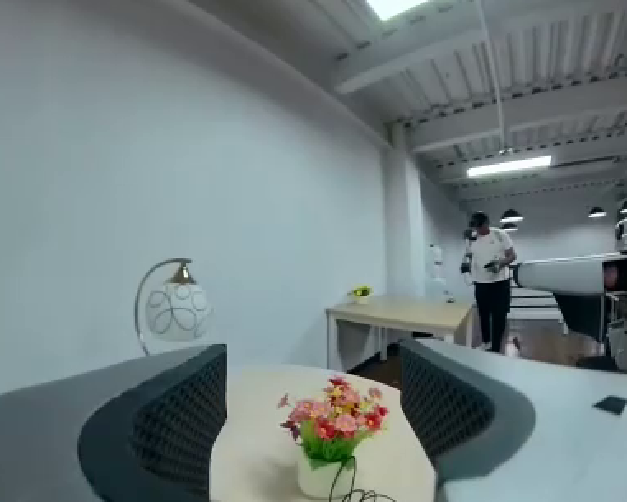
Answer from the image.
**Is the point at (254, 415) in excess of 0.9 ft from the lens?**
Yes

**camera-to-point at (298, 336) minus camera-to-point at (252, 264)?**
1.1 ft

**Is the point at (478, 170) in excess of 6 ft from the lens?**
Yes

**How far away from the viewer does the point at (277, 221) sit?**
5.5 ft

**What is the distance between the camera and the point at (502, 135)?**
7.7 ft

